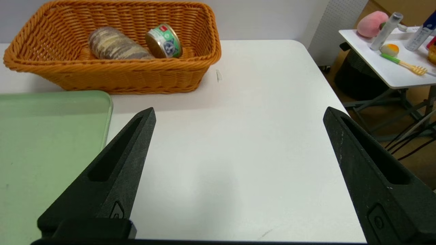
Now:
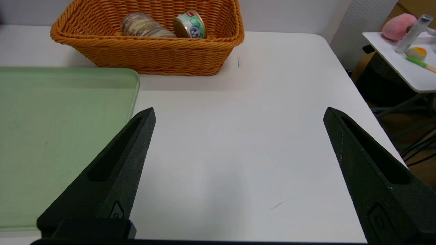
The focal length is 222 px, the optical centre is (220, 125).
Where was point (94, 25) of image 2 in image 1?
[58, 43]
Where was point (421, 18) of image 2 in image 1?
[392, 16]
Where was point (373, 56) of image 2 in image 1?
[349, 52]
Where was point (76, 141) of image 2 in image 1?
[43, 179]
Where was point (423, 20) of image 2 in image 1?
[394, 18]
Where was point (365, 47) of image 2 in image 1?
[342, 44]
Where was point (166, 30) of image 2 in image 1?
[138, 47]
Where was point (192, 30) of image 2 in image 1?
[166, 46]
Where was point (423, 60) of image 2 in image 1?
[396, 56]
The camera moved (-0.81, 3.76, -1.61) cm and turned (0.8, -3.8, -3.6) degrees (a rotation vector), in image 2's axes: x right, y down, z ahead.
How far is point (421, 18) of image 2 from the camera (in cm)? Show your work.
Match in image 1: (392, 16)
Lens distortion: small
With the camera's turn undone = (392, 16) rotated by (-0.8, 3.8, 3.6) degrees = (423, 26)
Disparity in y = 26 - 18 = 8 px, too small to triangulate
Depth ≈ 86.8 cm
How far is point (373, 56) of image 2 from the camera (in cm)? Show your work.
Match in image 1: (349, 52)
Lens distortion: small
With the camera's turn undone = (349, 52) rotated by (-0.8, 3.8, 3.6) degrees = (373, 61)
Disparity in y = 61 - 56 = 5 px, too small to triangulate
Depth ≈ 149.2 cm
